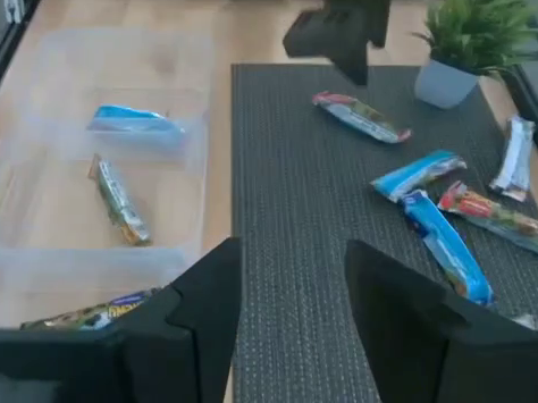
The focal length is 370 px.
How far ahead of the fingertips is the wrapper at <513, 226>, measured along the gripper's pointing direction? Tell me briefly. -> Around 260 millimeters forward.
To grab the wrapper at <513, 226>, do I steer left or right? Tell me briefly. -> Right, I think.
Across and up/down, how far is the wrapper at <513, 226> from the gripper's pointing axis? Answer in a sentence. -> Go 262 millimeters right and 109 millimeters down.
